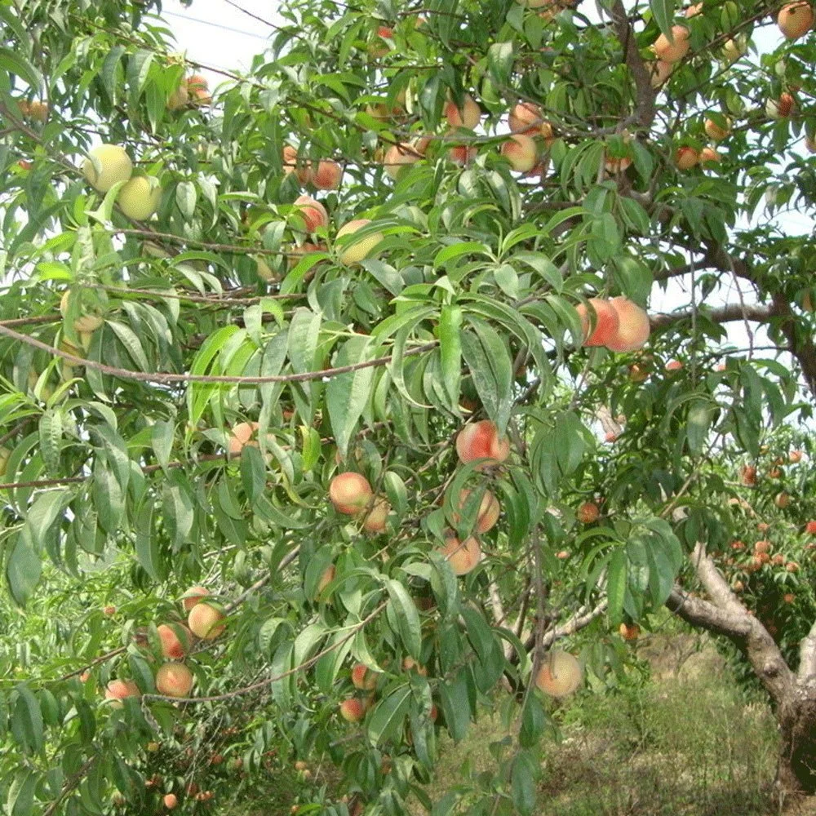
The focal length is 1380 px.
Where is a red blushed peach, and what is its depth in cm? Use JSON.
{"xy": [629, 326], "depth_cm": 185.8}
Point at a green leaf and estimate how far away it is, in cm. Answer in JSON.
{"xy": [404, 618], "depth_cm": 172.5}
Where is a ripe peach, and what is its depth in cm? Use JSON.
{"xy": [481, 444], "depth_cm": 182.4}
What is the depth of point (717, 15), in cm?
229.2
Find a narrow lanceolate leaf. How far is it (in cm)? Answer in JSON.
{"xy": [349, 389], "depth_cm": 145.4}
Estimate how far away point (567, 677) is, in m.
2.153
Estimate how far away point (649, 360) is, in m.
2.717
